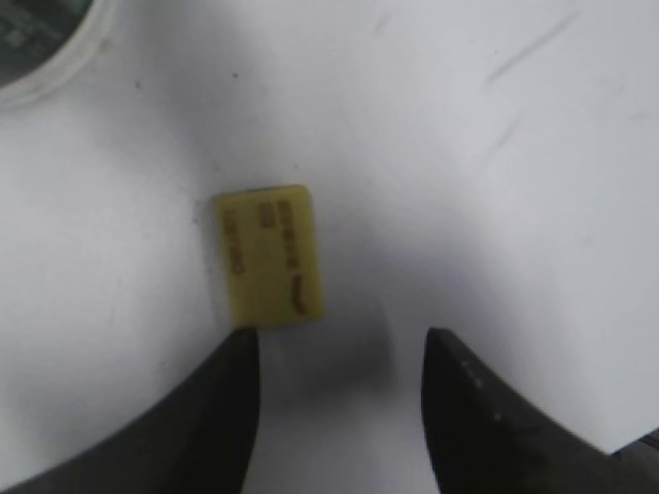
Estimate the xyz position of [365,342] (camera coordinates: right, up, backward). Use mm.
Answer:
(9, -28, -128)

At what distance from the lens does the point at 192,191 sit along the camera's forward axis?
4.50 inches

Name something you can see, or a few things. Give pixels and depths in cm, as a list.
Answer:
- eraser [270,256]: 11.4 cm

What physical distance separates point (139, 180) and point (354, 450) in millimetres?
85

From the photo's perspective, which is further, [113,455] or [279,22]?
[279,22]

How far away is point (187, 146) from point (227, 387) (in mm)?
53

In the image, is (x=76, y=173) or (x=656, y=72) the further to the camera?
(x=656, y=72)

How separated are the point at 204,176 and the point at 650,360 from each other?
0.443ft

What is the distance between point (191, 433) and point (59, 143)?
6.9 cm

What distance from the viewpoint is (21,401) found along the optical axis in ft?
0.37

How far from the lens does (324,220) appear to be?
0.399ft

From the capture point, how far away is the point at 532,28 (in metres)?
0.13

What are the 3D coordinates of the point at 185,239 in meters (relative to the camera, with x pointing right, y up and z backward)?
(-0.033, -0.002, -0.115)

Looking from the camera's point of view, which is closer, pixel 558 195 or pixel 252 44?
pixel 252 44

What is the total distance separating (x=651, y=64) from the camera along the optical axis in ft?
0.45

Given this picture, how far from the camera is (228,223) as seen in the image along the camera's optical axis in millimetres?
111

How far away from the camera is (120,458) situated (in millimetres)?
68

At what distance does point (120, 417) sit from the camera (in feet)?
0.38
